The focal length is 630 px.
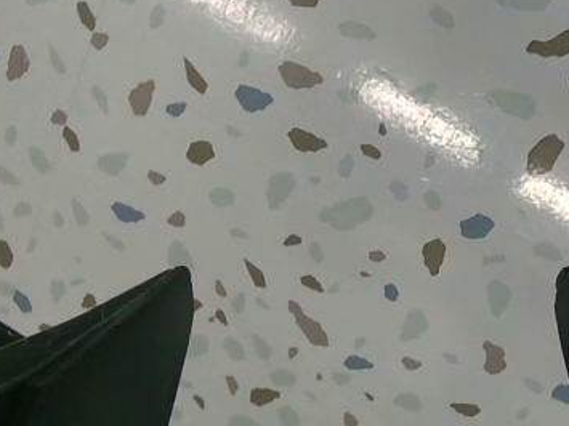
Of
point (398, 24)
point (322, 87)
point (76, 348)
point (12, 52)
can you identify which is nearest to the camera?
point (76, 348)

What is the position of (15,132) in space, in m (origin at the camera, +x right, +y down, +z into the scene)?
(-0.144, -0.044, 0.363)

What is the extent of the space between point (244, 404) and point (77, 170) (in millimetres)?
162

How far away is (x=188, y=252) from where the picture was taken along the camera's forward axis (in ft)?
1.152

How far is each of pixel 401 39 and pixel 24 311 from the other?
0.289 metres

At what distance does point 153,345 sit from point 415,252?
19.6 cm

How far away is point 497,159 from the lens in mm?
269

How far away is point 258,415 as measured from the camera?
378mm

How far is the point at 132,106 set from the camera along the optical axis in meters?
0.329

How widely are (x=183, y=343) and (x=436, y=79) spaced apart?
173 mm

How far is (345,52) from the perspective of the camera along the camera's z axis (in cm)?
27.8

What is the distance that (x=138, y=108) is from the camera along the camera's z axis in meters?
0.328

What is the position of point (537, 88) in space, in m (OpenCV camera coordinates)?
(0.106, -0.052, 0.252)

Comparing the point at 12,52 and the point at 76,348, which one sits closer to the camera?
the point at 76,348

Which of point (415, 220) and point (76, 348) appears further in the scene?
point (415, 220)

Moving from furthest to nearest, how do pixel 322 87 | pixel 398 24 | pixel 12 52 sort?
pixel 12 52, pixel 322 87, pixel 398 24

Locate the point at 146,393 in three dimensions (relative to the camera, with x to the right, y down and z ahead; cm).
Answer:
(-2.6, 3.4, 12.4)

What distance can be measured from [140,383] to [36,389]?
3.6 centimetres

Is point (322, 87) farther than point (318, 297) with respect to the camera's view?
No

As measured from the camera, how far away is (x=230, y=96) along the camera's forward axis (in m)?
0.307

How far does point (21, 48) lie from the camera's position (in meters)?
0.340

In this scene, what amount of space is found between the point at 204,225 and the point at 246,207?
0.027m

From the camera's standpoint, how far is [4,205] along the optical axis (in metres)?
0.387
